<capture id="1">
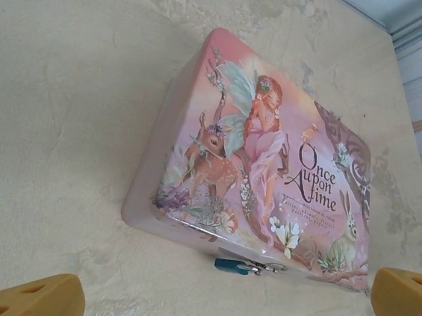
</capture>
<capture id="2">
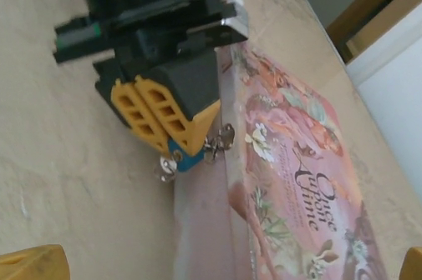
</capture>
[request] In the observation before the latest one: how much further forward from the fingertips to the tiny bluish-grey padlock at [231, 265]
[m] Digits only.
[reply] 0.140
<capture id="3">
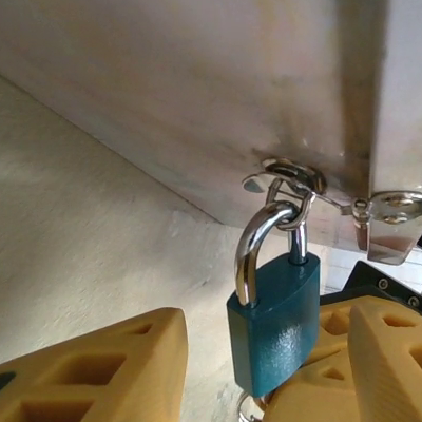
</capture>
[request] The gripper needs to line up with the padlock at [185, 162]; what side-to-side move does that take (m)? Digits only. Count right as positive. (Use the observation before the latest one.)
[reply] -0.033
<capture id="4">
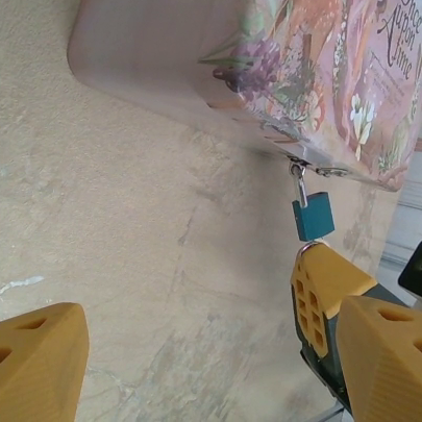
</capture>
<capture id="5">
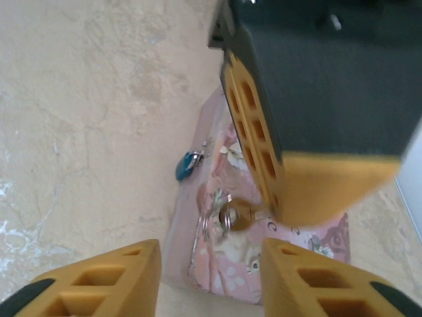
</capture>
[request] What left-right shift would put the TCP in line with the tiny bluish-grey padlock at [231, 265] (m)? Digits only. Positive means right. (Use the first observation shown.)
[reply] 0.008
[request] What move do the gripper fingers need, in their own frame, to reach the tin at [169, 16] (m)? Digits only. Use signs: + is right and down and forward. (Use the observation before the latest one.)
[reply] (-0.013, -0.059, 0.073)
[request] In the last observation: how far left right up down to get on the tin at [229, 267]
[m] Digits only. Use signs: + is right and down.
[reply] (0.014, 0.098)
